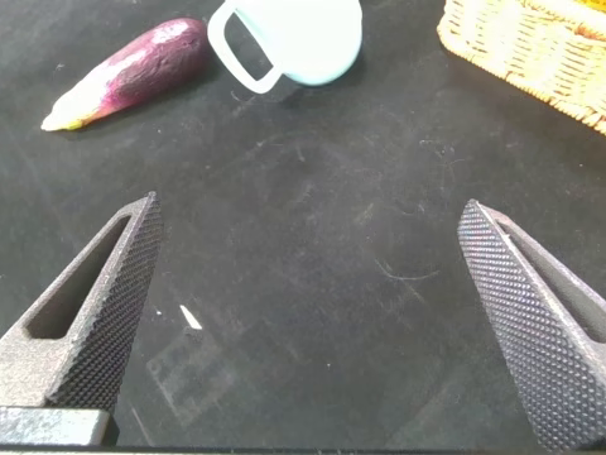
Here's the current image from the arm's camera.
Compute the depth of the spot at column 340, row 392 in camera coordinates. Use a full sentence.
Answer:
From the lens, the spot at column 340, row 392 is about 23.1 centimeters away.
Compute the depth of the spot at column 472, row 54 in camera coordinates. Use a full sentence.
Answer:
From the lens, the spot at column 472, row 54 is about 29.1 centimeters away.
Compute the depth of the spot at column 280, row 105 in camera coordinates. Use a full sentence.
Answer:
From the lens, the spot at column 280, row 105 is about 31.9 centimeters away.
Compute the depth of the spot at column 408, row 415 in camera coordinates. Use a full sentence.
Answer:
From the lens, the spot at column 408, row 415 is about 22.1 centimeters away.
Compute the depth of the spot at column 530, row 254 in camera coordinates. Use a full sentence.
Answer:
From the lens, the spot at column 530, row 254 is about 10.4 centimeters away.
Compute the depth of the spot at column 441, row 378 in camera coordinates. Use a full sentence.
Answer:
From the lens, the spot at column 441, row 378 is about 22.6 centimeters away.
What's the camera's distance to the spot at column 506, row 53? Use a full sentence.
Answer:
The spot at column 506, row 53 has a depth from the camera of 26.8 centimeters.
